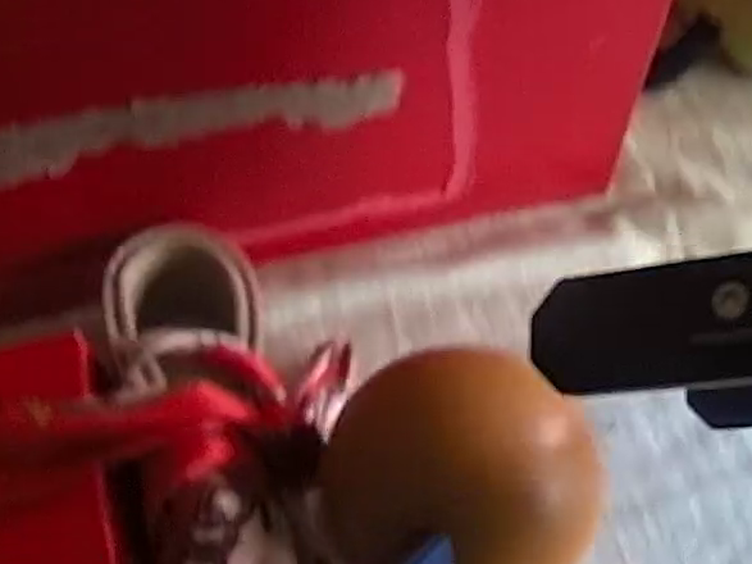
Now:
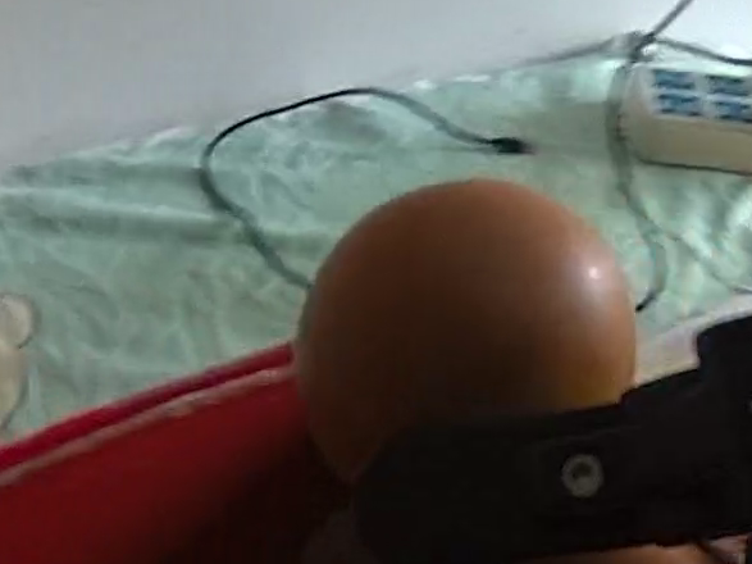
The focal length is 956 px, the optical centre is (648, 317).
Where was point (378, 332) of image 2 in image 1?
moved
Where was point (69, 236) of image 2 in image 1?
out of view
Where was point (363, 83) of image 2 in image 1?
out of view
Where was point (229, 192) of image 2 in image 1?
out of view
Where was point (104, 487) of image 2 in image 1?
out of view
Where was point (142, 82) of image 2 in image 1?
out of view
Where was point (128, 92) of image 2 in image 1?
out of view
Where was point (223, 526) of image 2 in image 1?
out of view
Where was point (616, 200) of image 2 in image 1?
out of view
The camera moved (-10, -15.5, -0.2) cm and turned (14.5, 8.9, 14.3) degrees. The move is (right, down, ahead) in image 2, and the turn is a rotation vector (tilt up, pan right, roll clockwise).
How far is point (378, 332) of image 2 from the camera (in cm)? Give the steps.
In image 1: it moved, so can't triangulate
Depth by eye ≈ 12.4 cm
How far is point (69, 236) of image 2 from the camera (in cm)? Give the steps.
In image 1: out of view, so can't triangulate
Depth by eye ≈ 46.8 cm
